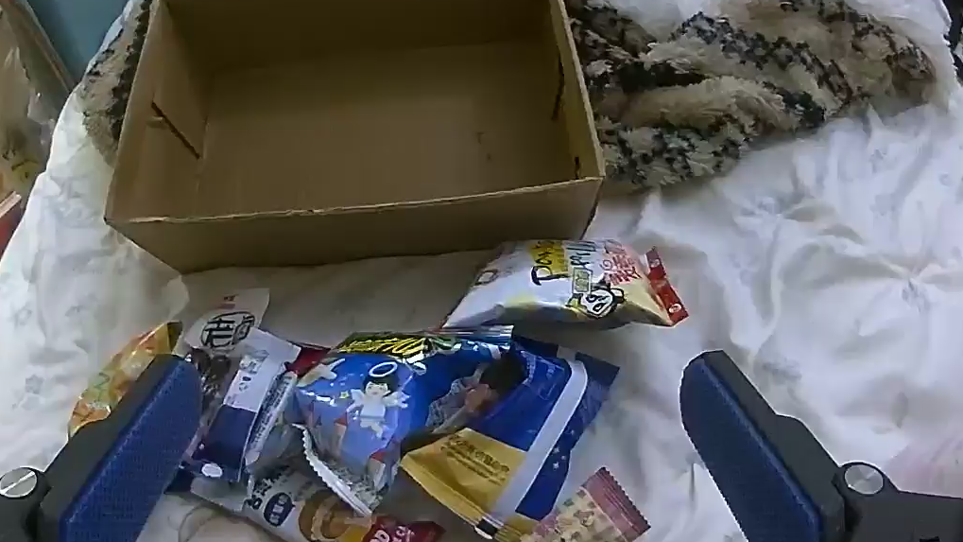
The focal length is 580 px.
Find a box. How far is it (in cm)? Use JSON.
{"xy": [352, 215], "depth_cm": 29.4}
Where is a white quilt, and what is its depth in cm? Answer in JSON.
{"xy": [844, 245], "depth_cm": 29.4}
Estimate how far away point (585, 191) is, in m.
0.293
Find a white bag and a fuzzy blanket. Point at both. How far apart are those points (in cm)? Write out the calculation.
White bag: at (576, 287), depth ≈ 27.4 cm
Fuzzy blanket: at (749, 56), depth ≈ 38.2 cm
Offset across the image ≈ 22.0 cm
Depth offset = 38.2 − 27.4 = 10.8 cm
Straight-line distance = √(offset across the image² + depth offset²) = √(22.0² + 10.8²) = 24.5 cm
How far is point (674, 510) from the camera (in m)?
0.223
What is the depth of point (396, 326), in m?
0.331
